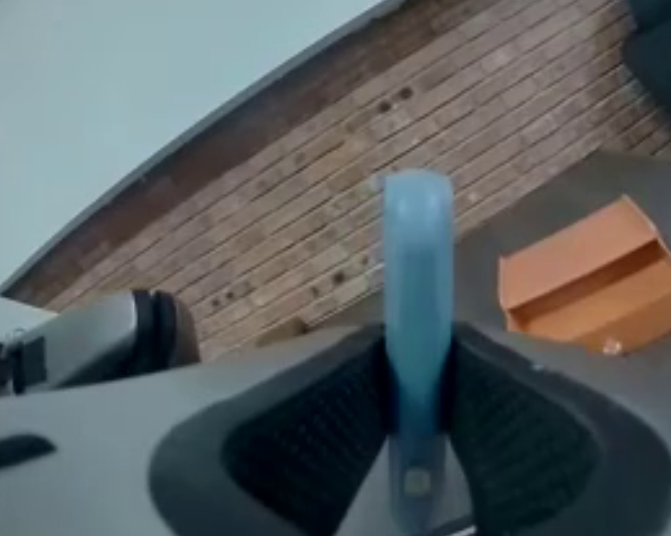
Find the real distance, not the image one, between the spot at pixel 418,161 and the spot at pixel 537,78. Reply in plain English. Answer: The spot at pixel 418,161 and the spot at pixel 537,78 are 41.7 centimeters apart.
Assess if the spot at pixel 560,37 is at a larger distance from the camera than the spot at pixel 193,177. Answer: nope
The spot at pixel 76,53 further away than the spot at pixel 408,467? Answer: yep
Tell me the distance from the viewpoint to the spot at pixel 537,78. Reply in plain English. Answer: The range from the camera to the spot at pixel 537,78 is 88.2 centimeters.
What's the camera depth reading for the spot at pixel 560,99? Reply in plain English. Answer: The range from the camera to the spot at pixel 560,99 is 88.9 centimeters.
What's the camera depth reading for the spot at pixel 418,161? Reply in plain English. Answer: The camera sees the spot at pixel 418,161 at a depth of 103.0 centimeters.
